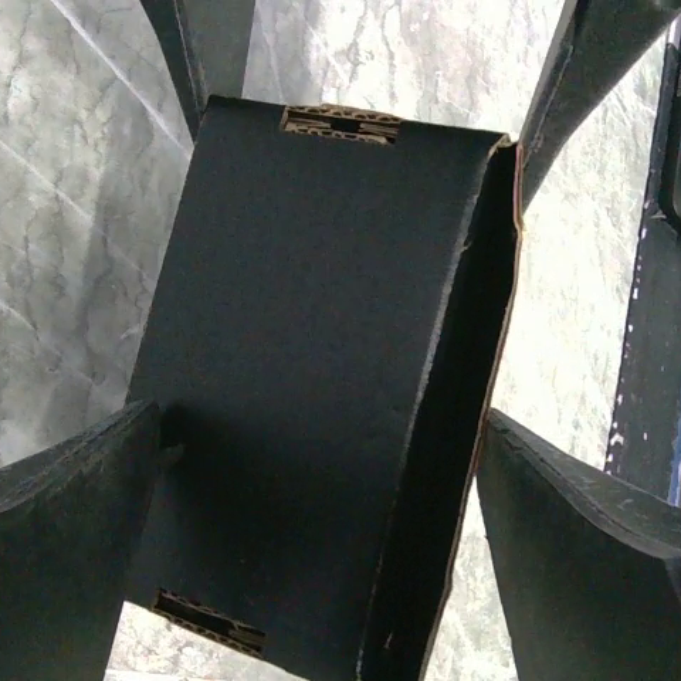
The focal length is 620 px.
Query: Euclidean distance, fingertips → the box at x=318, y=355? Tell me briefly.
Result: The distance from the fingertips to the box at x=318, y=355 is 1.7 cm.
